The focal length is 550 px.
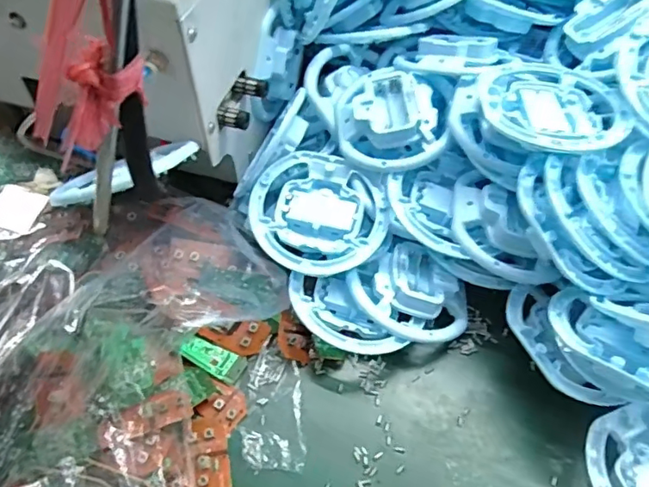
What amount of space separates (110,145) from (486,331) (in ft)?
1.02

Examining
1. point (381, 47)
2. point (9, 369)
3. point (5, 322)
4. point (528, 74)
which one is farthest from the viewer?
point (381, 47)

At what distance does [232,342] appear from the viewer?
0.42 metres

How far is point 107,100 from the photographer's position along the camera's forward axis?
23.5cm

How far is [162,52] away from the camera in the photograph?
1.190ft

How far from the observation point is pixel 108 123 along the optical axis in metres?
0.24

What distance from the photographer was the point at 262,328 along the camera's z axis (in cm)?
42.6

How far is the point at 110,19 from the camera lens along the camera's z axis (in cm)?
21.2

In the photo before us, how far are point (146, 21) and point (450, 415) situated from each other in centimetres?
33.5

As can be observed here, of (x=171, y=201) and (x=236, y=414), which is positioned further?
(x=171, y=201)

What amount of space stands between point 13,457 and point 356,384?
0.784ft

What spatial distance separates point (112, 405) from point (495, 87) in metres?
0.34

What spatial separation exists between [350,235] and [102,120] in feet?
0.75

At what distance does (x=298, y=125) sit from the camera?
46.0cm

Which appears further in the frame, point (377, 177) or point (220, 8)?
point (377, 177)

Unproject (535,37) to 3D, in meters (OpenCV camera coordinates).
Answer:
(0.185, -0.180, 0.484)

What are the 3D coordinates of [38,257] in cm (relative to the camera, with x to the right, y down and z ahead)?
(-18.7, 0.9, 36.2)

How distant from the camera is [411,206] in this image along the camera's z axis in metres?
0.42

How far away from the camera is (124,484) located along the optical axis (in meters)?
0.33

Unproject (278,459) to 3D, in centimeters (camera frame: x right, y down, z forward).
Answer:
(-3.1, 14.8, 37.8)

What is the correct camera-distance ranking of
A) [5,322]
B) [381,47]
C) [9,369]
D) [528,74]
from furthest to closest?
[381,47] → [528,74] → [9,369] → [5,322]

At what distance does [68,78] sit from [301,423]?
0.27 metres

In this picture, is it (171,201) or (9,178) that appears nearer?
(9,178)
